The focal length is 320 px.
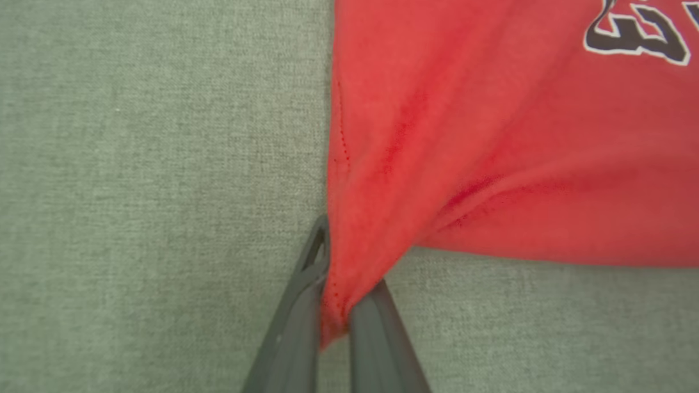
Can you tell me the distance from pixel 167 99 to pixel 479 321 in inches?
5.06

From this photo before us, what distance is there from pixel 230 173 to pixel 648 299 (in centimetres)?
15.6

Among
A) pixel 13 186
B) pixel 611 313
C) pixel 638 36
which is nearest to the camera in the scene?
pixel 13 186

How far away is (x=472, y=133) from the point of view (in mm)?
104

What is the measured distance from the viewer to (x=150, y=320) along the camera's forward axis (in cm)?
8.8

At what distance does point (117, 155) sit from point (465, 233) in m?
0.12

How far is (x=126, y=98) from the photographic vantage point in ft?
0.34

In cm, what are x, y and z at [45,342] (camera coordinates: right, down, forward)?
(-8.7, 4.2, 8.2)

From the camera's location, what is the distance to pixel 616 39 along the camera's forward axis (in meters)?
0.13

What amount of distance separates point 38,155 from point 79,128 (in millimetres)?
15

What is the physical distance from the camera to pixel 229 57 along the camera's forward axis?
0.370 feet

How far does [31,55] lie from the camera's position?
10.2 cm

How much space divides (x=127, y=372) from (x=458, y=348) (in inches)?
3.88

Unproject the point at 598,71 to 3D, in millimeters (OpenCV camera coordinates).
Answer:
(100, -50, 126)

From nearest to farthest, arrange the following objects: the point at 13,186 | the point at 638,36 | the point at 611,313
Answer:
the point at 13,186, the point at 611,313, the point at 638,36

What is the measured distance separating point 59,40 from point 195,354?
12.5 cm

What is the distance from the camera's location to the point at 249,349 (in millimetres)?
90

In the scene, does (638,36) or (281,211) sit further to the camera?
(638,36)

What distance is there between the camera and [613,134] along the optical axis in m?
0.12

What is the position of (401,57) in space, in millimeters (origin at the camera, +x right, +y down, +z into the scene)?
(18, -49, 110)

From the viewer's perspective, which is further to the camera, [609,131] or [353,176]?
[609,131]

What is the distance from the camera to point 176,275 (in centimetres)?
9.1

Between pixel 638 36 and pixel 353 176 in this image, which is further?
pixel 638 36
